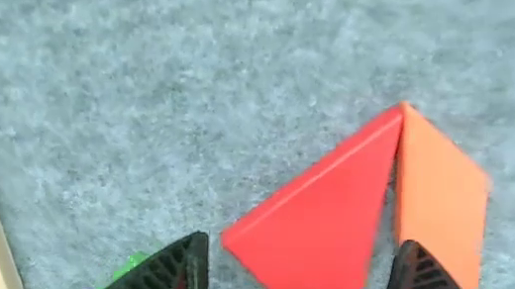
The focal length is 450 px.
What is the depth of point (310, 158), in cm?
14.1
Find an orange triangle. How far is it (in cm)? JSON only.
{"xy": [438, 200], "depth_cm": 13.5}
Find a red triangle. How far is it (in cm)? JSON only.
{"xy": [324, 232], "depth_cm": 13.9}
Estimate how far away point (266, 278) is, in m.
0.144
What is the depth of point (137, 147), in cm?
14.1
